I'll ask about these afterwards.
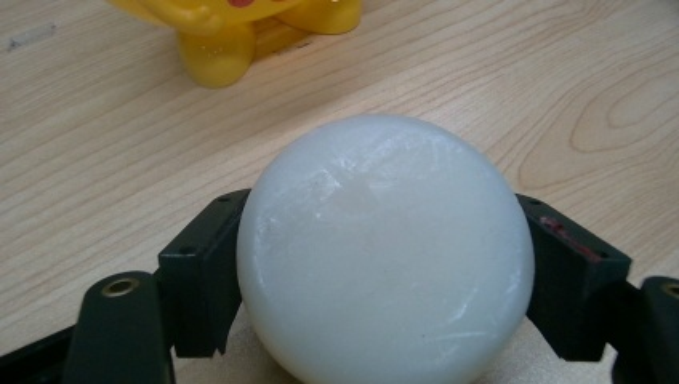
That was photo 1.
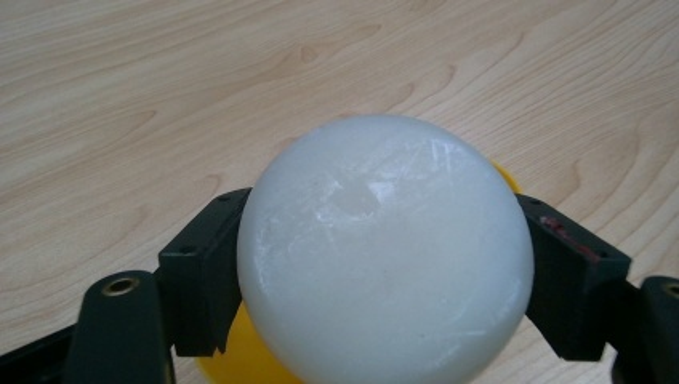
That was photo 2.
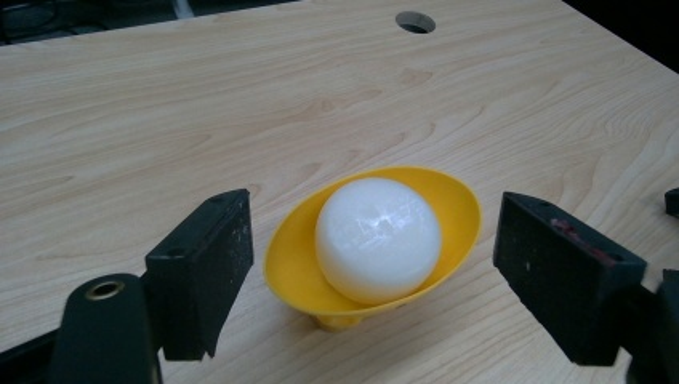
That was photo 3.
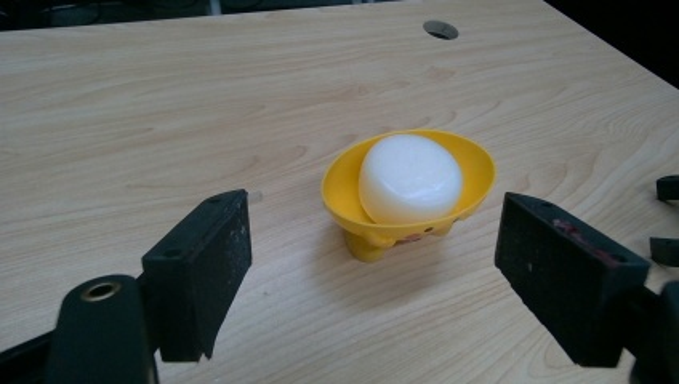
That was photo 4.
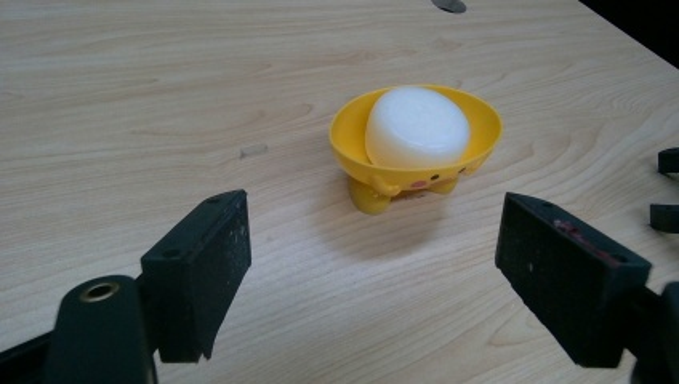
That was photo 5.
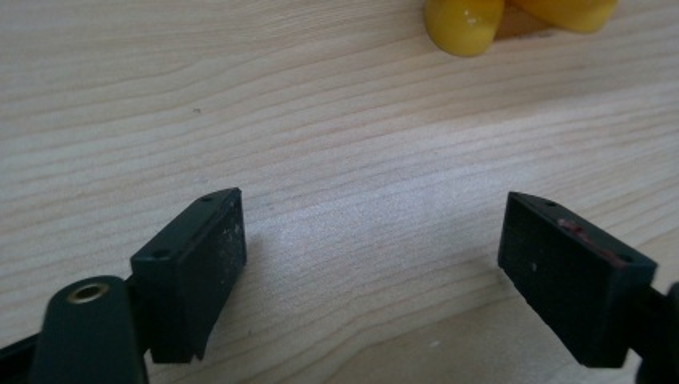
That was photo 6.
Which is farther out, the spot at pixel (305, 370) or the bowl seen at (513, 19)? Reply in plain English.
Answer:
The bowl seen at (513, 19) is deeper.
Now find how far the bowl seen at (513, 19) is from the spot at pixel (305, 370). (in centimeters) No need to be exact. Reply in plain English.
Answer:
17cm or so.
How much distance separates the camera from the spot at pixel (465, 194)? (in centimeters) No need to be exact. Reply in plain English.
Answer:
It's roughly 12cm from the lens.
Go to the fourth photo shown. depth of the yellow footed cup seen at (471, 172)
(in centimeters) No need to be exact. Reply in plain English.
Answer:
Somewhere near 25cm.
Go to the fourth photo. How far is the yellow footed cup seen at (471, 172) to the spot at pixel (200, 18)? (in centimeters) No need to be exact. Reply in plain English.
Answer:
Roughly 36cm in a straight line.
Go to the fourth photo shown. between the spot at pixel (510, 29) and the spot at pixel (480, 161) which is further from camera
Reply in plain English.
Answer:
The farther one is the spot at pixel (510, 29).
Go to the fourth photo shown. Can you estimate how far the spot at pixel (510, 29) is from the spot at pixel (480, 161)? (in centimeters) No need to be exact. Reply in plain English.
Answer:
Straight line: 36cm.
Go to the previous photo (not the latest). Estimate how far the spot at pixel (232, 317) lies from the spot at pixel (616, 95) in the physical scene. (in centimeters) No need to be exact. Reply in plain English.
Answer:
Looks like 47cm.
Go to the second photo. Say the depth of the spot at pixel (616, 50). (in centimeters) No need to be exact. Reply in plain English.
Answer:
24cm from the camera.
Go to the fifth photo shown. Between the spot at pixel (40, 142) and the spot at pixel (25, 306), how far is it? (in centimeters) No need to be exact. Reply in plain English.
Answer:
Around 12cm.
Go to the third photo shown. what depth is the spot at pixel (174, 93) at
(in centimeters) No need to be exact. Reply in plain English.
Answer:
Roughly 30cm from the viewpoint.
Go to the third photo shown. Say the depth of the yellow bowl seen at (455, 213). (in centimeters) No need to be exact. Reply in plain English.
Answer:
It's about 21cm away.
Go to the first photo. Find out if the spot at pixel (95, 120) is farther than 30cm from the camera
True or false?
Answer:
False
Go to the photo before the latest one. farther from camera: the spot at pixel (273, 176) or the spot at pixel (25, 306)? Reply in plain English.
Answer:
I'd go with the spot at pixel (273, 176).
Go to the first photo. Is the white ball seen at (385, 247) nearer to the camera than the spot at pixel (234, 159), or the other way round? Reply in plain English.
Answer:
The white ball seen at (385, 247) is closer.
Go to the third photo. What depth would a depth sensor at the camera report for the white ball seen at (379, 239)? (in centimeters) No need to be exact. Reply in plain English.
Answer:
Around 17cm.
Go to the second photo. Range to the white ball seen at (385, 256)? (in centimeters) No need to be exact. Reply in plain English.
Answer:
Maybe 7cm.
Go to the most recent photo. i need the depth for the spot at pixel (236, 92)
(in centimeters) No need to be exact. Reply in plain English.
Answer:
Looks like 13cm.
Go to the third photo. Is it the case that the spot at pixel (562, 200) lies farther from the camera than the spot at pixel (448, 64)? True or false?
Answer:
False
